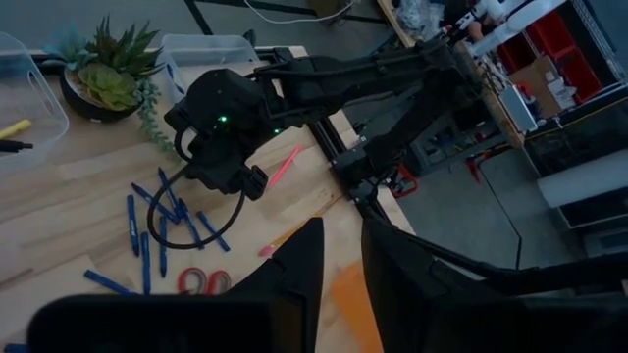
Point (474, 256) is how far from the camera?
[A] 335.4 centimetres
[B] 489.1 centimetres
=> A
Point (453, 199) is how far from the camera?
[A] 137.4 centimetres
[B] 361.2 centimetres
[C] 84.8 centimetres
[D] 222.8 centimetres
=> B
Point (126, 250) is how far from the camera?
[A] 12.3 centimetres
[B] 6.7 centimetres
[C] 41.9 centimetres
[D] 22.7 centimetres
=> C
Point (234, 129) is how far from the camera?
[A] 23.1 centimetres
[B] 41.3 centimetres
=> B
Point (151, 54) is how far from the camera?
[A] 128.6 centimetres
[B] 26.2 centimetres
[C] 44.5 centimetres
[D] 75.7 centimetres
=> C
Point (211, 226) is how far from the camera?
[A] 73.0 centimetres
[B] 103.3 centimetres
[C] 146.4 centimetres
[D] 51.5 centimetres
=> D
